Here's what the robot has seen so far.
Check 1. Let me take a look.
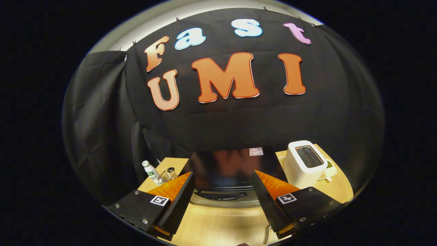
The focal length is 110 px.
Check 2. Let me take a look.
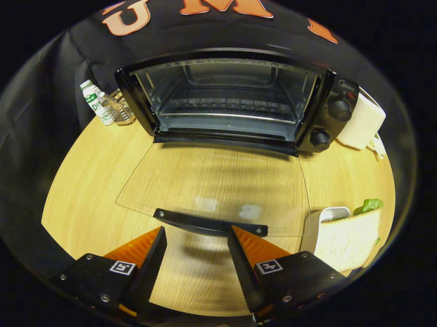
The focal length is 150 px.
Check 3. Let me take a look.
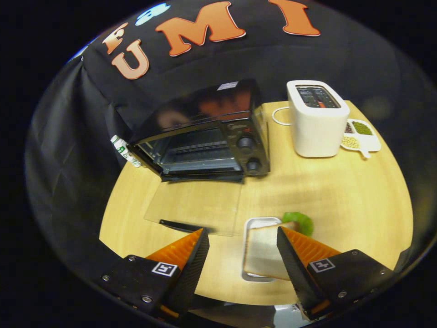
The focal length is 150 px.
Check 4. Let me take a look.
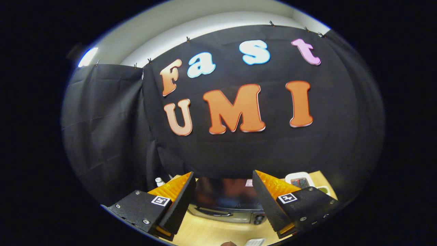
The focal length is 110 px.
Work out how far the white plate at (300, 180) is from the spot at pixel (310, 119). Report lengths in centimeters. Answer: 38.6 centimetres
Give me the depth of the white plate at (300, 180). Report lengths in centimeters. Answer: 33.9 centimetres
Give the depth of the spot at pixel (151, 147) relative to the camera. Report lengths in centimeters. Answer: 92.0 centimetres
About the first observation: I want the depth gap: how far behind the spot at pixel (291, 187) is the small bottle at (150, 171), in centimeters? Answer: 29.2 centimetres
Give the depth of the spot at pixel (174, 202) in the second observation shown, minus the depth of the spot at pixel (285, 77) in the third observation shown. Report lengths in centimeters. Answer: -23.1 centimetres
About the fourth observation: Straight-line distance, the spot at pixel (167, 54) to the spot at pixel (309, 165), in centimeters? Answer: 153.6 centimetres
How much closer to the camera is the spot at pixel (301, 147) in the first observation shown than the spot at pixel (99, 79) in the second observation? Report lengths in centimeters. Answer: 16.6 centimetres
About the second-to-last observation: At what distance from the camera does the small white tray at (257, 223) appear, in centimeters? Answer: 28.0 centimetres
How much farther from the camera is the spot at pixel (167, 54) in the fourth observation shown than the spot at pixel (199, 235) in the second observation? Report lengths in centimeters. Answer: 51.7 centimetres
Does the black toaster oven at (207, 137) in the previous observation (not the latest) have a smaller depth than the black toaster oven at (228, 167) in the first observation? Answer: no
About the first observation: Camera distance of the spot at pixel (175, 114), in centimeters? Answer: 70.6 centimetres
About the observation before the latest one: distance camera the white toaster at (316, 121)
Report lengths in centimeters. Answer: 22.7 centimetres
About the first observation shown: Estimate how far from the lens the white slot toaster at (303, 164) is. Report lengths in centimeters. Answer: 27.3 centimetres
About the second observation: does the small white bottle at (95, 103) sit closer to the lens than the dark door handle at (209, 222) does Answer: no
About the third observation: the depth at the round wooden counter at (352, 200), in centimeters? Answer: 21.9 centimetres
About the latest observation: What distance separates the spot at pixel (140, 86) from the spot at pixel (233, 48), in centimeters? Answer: 100.7 centimetres
